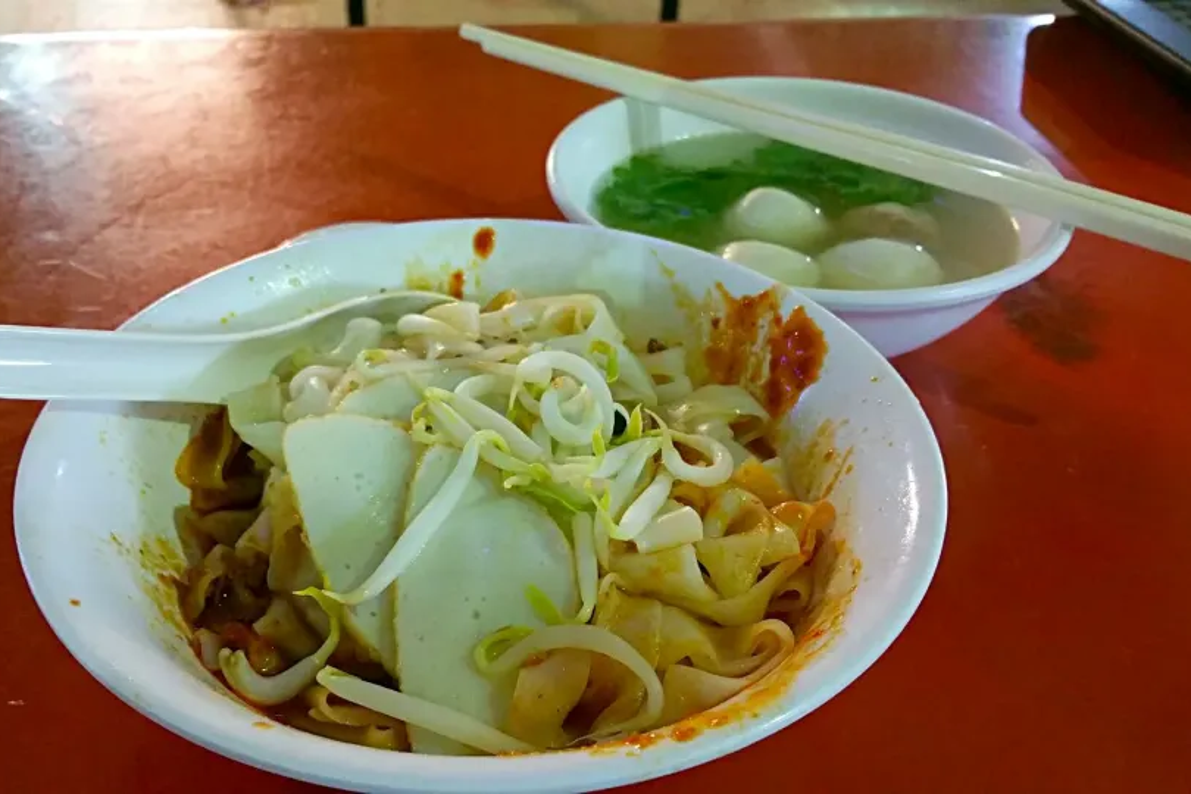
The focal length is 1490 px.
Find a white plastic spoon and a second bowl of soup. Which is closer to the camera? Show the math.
White plastic spoon: at (149, 358), depth ≈ 31.8 cm
Second bowl of soup: at (812, 205), depth ≈ 45.1 cm
Depths: 31.8 < 45.1
Closer to the camera: white plastic spoon
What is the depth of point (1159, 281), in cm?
45.7
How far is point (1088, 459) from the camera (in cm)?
38.8
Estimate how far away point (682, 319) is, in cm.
36.0
